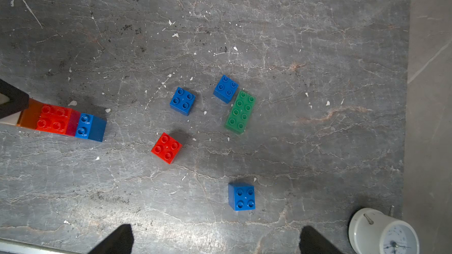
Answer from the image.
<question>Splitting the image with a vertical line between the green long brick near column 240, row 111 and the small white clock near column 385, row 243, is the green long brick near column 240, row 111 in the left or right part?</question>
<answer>left</answer>
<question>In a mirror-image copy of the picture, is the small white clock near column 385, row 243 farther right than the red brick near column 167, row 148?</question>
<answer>no</answer>
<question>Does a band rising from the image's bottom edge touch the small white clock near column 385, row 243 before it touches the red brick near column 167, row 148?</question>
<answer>yes</answer>
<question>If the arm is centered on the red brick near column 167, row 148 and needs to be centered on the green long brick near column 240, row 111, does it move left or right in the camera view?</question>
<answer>right</answer>
